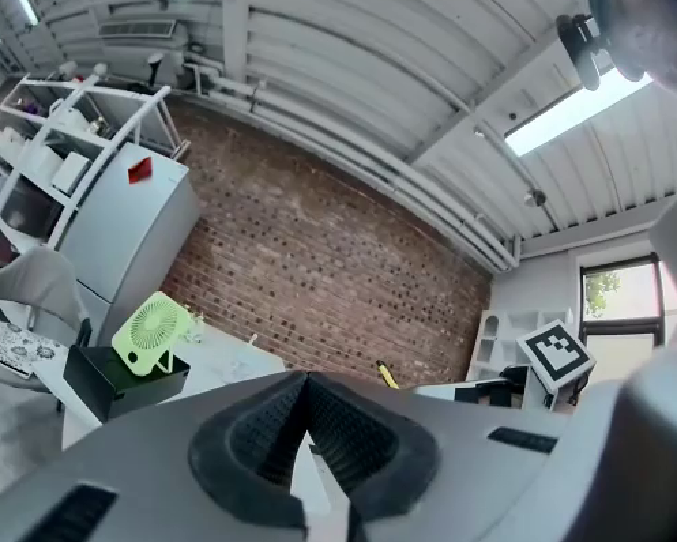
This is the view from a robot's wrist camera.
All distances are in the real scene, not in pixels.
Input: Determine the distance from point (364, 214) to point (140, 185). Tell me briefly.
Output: Somewhere around 1.81 m.
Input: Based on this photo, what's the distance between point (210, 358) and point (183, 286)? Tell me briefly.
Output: 0.93 m
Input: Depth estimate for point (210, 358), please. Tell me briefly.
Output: I'd say 0.70 m.
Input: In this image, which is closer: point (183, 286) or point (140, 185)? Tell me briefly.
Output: point (140, 185)
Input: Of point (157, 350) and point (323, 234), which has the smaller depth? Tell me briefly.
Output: Should be point (157, 350).
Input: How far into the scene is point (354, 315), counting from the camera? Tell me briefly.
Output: That's 1.81 m.
